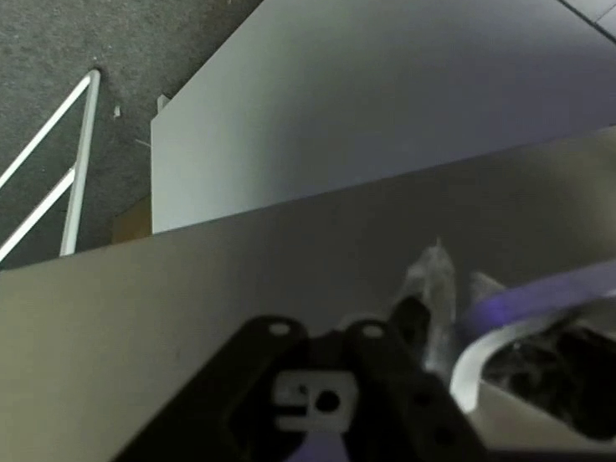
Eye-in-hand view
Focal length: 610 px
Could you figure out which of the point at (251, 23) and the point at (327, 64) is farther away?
point at (251, 23)
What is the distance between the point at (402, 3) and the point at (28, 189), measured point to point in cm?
84.1
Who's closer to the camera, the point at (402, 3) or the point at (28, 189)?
point at (402, 3)
